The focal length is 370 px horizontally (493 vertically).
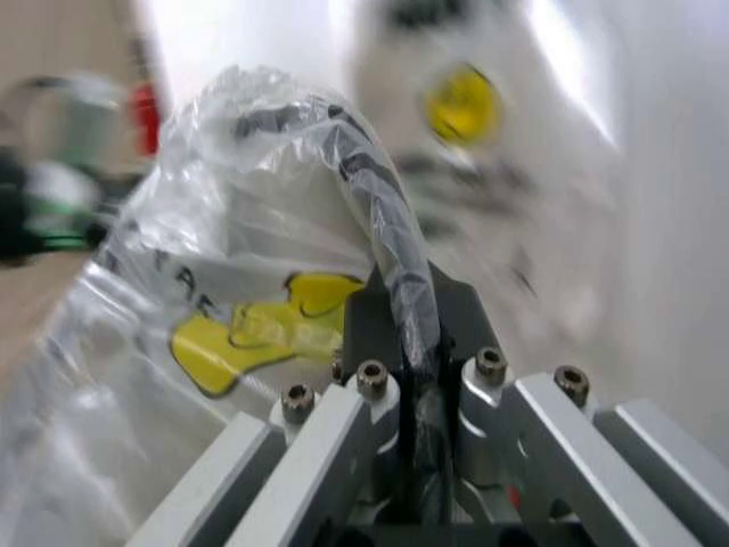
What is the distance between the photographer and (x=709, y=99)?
0.298 metres

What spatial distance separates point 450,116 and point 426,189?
0.256ft

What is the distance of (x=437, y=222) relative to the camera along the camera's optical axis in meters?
0.462

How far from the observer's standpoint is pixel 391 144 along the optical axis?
1.580 ft

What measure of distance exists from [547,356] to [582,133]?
0.199 m

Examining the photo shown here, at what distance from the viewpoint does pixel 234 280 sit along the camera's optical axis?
15.9 centimetres

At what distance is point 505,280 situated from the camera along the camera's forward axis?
41.1 cm

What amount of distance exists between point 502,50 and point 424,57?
0.307 feet

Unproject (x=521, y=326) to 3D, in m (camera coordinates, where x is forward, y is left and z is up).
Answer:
(0.467, -0.203, -0.047)

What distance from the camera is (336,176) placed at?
132mm

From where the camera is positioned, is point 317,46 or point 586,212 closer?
point 586,212

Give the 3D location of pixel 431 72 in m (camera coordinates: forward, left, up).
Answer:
(0.410, -0.078, 0.171)

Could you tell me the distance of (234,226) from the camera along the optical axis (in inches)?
6.26

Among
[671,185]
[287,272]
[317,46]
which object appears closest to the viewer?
[287,272]

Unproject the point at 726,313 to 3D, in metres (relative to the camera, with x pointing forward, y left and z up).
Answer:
(0.335, -0.334, -0.026)

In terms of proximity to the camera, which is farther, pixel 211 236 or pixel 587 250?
pixel 587 250

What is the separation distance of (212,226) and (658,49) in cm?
36.9

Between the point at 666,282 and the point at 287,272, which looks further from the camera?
the point at 666,282

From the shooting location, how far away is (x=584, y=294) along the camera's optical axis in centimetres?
40.2

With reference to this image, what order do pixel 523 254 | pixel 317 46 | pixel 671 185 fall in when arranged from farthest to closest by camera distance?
1. pixel 317 46
2. pixel 523 254
3. pixel 671 185

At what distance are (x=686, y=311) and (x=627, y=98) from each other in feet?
0.541

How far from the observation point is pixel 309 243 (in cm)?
15.3

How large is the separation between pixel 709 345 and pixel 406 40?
387mm
